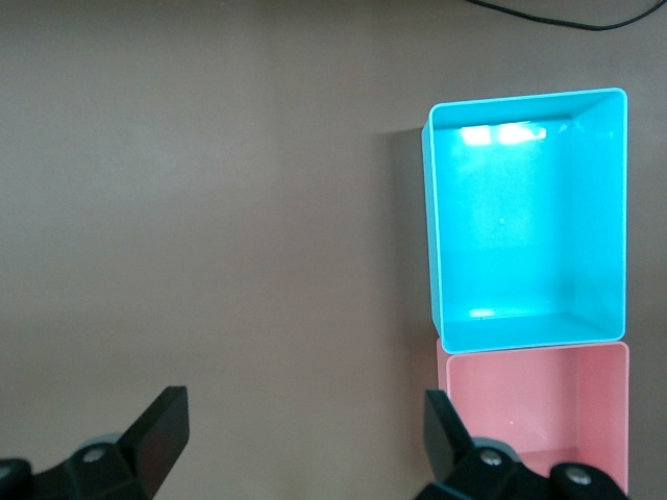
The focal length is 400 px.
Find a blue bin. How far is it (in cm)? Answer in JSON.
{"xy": [524, 172], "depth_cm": 59.5}
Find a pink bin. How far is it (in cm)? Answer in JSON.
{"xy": [552, 401], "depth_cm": 63.1}
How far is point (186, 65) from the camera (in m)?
0.59
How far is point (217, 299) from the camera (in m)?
0.62
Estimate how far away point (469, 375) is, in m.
0.63
